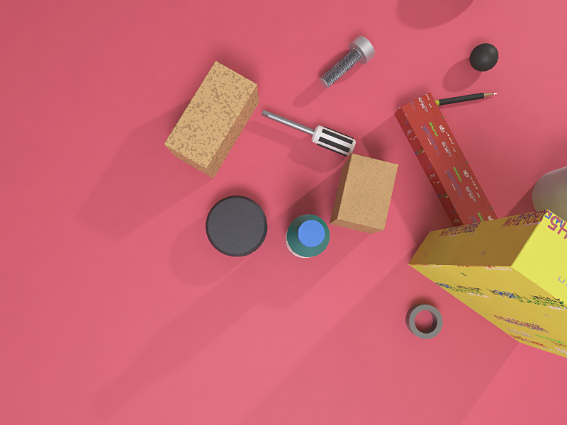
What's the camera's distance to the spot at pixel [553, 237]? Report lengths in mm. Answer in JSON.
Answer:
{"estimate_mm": 390}
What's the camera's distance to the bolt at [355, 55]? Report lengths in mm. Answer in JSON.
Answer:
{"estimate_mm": 689}
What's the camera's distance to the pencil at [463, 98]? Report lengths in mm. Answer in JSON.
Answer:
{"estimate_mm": 704}
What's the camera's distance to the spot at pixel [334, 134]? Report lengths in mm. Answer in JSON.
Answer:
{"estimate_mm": 675}
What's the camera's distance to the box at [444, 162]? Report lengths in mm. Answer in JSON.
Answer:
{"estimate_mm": 664}
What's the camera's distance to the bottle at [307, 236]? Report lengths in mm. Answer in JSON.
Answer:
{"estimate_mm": 533}
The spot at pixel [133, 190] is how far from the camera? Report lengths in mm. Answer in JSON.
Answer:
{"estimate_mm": 688}
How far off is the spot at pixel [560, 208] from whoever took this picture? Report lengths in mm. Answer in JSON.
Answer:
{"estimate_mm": 640}
